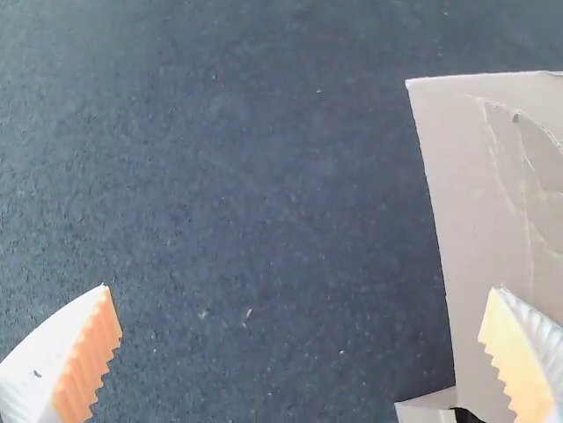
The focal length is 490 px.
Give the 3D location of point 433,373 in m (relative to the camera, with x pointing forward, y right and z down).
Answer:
(0.258, 0.074, 0.088)

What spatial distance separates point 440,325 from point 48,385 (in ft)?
0.75

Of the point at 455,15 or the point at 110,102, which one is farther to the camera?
the point at 455,15

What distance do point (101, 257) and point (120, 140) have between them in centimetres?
8.1

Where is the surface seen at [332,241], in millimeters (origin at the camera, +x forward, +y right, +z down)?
(284, 17, 12)

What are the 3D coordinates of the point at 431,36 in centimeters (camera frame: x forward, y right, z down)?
(34.5, 10.0, -14.4)

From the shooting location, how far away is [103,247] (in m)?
0.28

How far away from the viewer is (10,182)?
0.29m

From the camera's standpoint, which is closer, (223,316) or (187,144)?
(223,316)

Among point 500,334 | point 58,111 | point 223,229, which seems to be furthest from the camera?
point 58,111

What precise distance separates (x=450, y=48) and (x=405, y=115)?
0.08 meters

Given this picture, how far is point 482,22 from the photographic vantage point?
0.36 metres

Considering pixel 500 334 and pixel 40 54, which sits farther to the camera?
pixel 40 54

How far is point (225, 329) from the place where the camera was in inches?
10.38

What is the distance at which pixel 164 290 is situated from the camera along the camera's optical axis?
0.27 metres

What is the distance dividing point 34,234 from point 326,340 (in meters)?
0.20

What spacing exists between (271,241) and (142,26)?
0.21 metres

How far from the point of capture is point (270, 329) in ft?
0.87

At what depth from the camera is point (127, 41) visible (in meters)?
0.33

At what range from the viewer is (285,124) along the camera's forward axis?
0.31 m

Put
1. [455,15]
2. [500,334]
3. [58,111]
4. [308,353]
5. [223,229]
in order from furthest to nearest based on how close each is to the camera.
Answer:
[455,15] > [58,111] > [223,229] > [308,353] > [500,334]

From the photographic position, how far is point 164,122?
308 millimetres

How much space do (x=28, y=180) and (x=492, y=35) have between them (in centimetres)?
37.9
